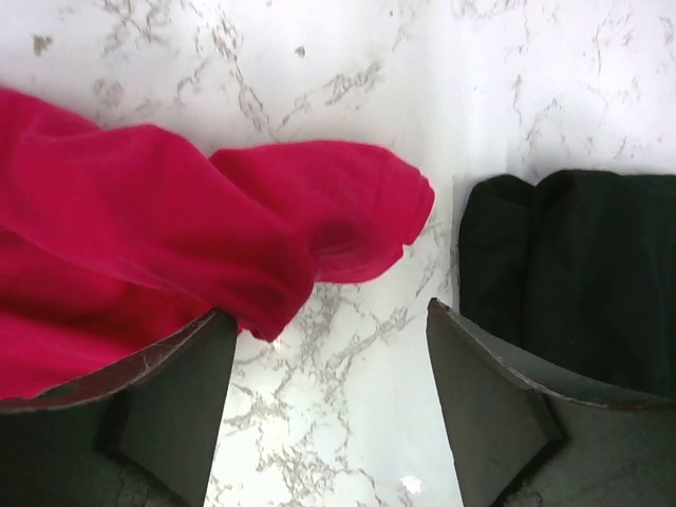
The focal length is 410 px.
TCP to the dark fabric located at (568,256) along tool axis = 7 centimetres
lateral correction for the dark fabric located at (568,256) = right
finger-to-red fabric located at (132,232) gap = 8 centimetres
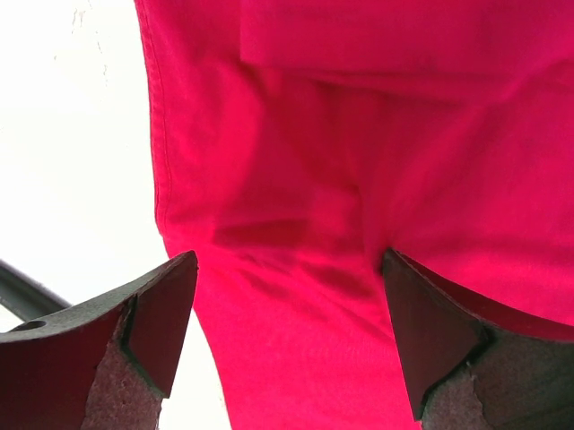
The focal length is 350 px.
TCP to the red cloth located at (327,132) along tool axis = 3 centimetres
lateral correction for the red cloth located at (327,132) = right
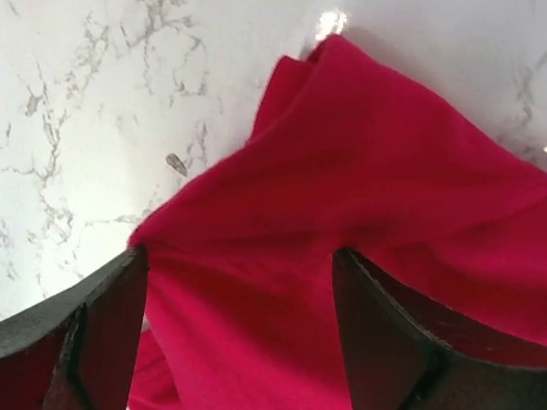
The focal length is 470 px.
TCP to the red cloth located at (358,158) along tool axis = 2 centimetres
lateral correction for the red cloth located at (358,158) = right
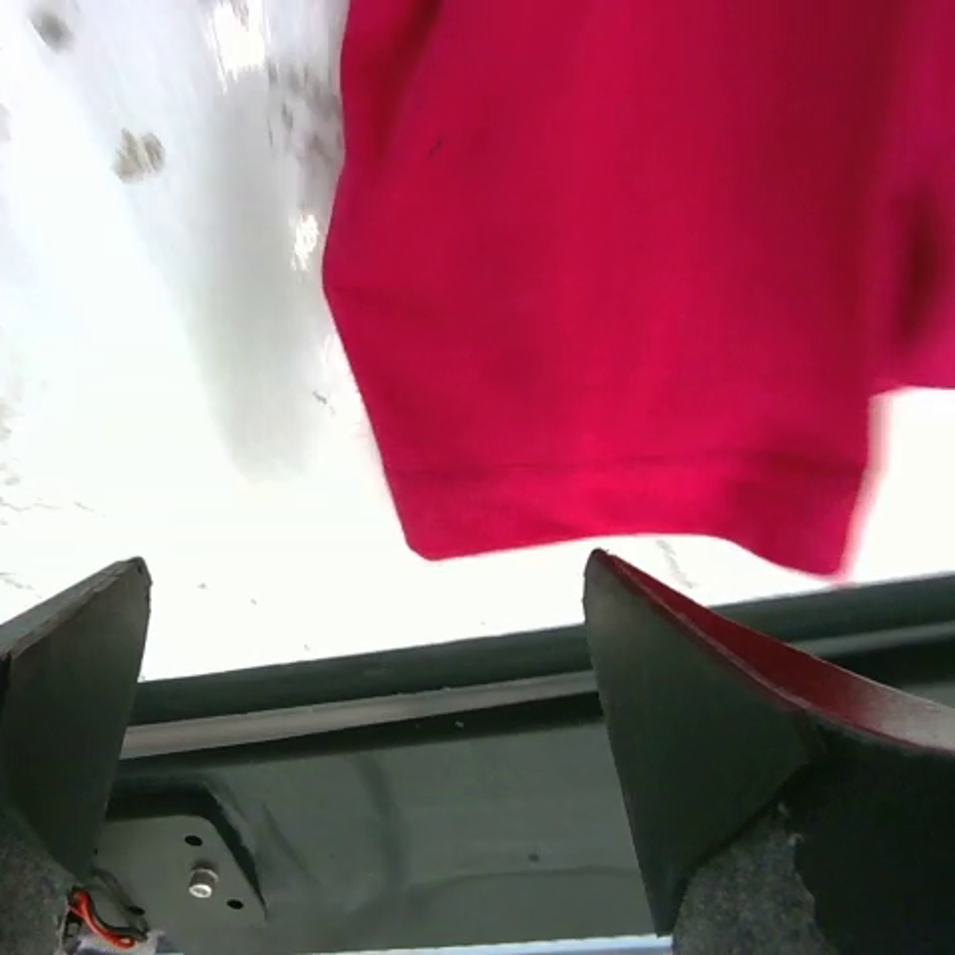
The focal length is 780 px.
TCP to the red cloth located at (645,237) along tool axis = 4 centimetres
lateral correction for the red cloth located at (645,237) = right
